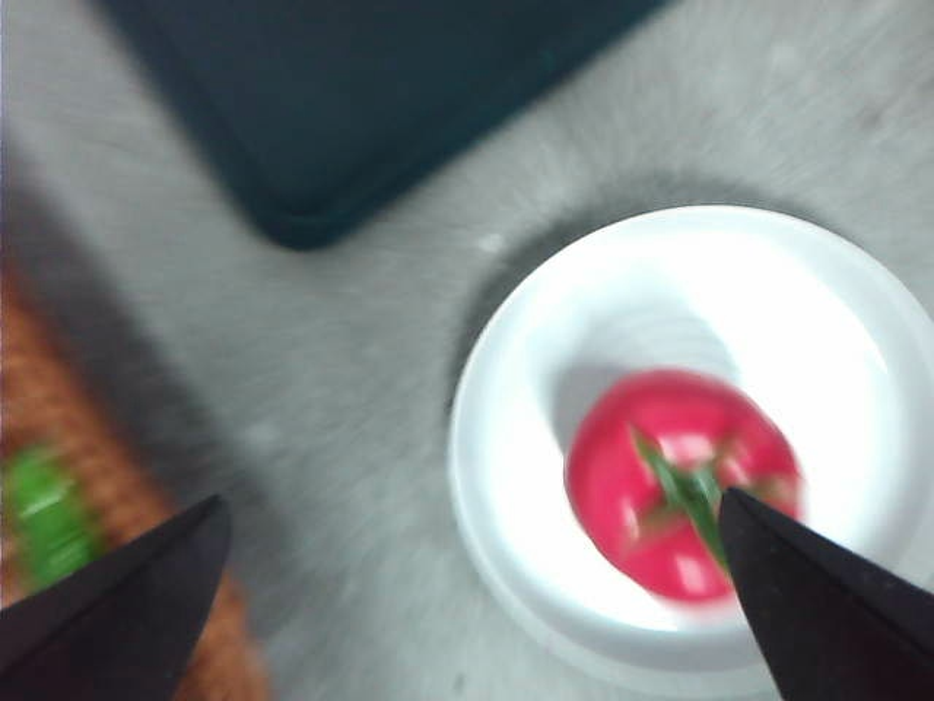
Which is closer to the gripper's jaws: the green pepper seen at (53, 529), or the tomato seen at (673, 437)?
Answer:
the tomato
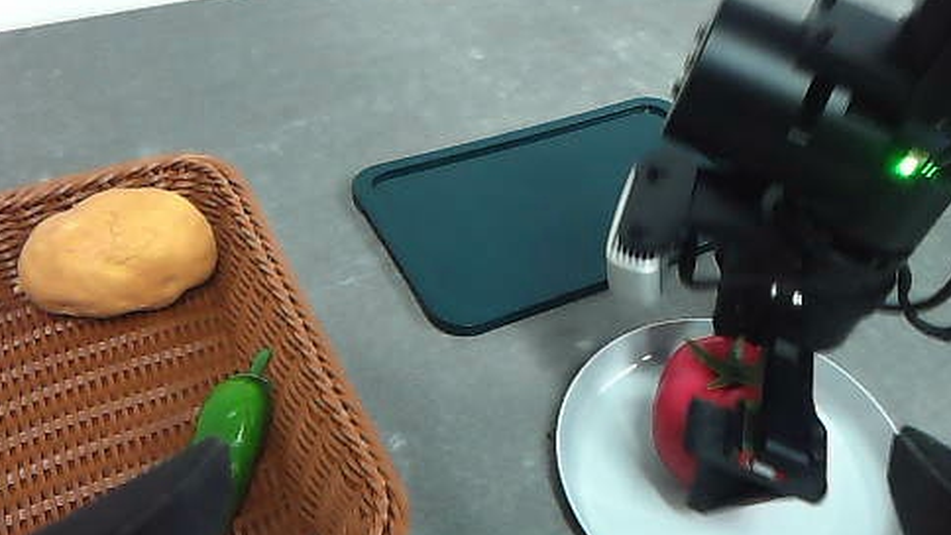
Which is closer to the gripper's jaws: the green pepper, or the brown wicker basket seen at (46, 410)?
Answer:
the green pepper
